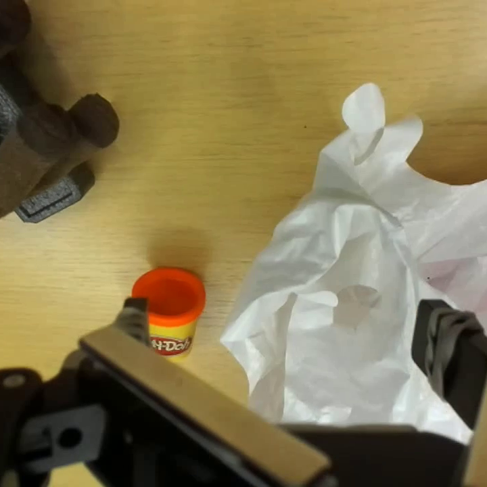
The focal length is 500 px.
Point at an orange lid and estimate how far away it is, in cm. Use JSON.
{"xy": [170, 286], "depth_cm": 35.3}
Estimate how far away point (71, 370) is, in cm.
11.8
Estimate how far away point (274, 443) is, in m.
0.079
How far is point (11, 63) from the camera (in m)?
0.295
